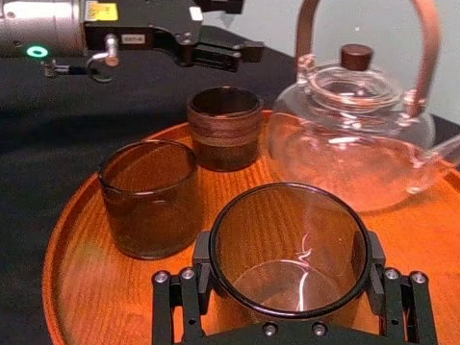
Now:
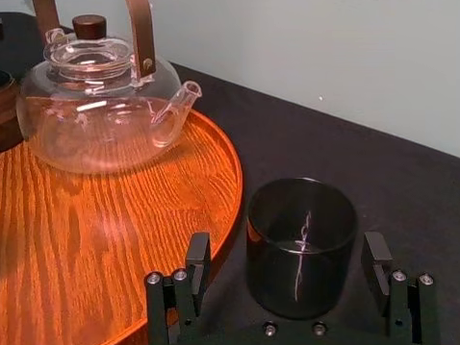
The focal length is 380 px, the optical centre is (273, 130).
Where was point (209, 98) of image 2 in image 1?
hidden
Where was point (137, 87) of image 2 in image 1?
[403, 127]
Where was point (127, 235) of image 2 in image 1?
hidden
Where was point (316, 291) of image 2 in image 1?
out of view
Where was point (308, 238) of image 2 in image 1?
out of view
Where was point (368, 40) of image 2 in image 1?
out of view
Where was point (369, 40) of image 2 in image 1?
out of view
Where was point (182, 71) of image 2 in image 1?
hidden
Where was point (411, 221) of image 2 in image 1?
out of view
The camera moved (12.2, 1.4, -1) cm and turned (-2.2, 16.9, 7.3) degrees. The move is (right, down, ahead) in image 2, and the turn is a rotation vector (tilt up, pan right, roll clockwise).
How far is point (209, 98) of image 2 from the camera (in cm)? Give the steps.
In image 1: hidden, so can't triangulate
Estimated depth ≈ 48.0 cm
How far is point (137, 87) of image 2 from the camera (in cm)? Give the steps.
In image 1: (403, 127)
Lens distortion: small
With the camera's turn undone = (403, 127) rotated by (2.2, -16.9, -7.3) degrees = (284, 104)
Parallax in x = 284 - 137 = 147 px
Pixels from centre = 284 - 273 = 11 px
Depth = (focal length * move right - pixels from centre * move ahead) / parallax = (380 * 12.2 - 11 * (-1)) / 147 = (4636 - (-11)) / 147 = 4647 / 147 = 31.6 cm
